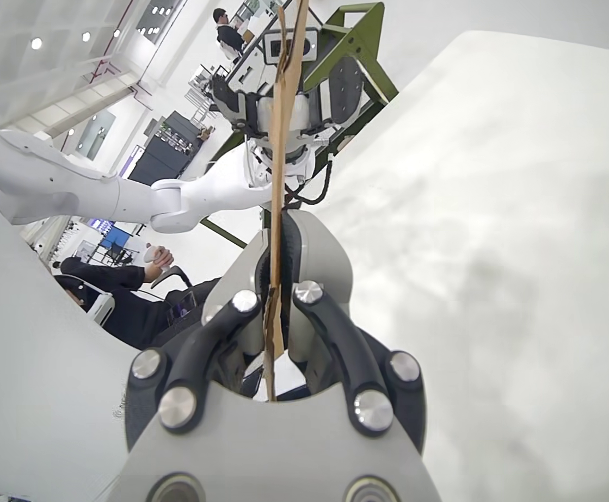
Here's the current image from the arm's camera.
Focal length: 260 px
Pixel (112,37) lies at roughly four hundred sixty centimetres from the camera.
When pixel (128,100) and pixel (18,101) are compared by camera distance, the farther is pixel (128,100).
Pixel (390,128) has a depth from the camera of fifty-seven centimetres.
